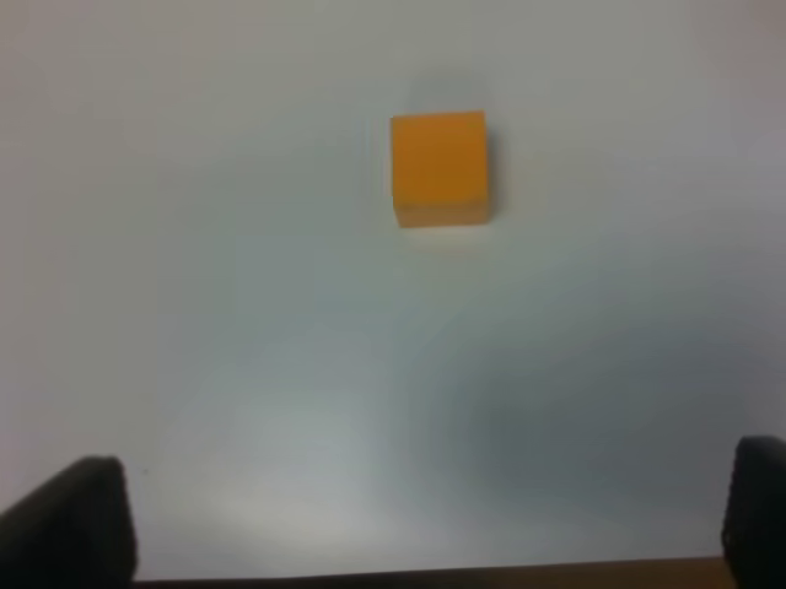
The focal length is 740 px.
The orange cube: offset from the fingertips, in the hand frame? No need to be exact. Right: 1 inch, up: 0 inches, forward: 8 inches.
